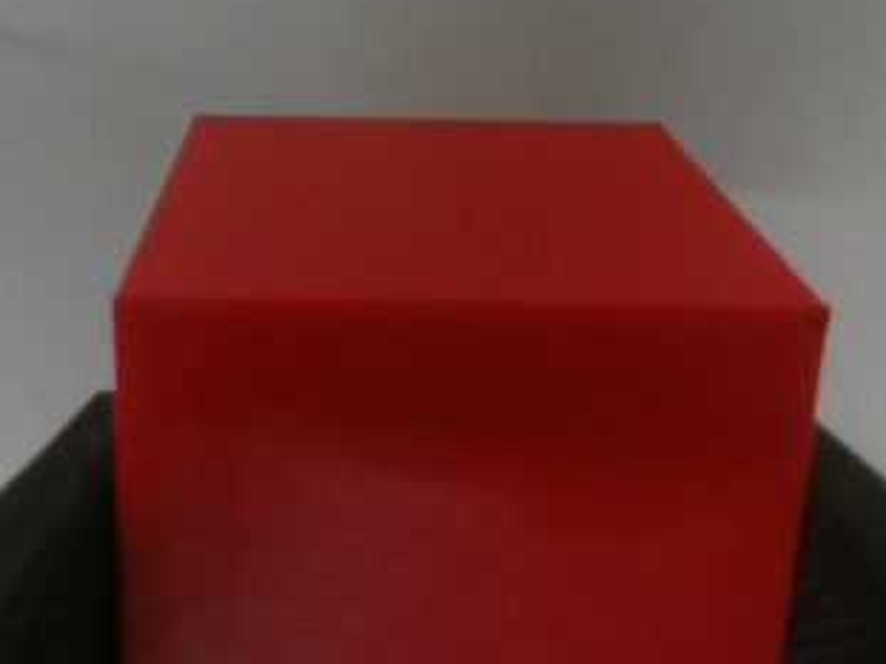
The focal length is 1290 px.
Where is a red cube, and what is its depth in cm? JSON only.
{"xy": [468, 363], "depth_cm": 9.5}
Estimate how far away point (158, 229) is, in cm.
10.8
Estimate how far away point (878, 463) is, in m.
0.20
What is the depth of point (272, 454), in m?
0.10
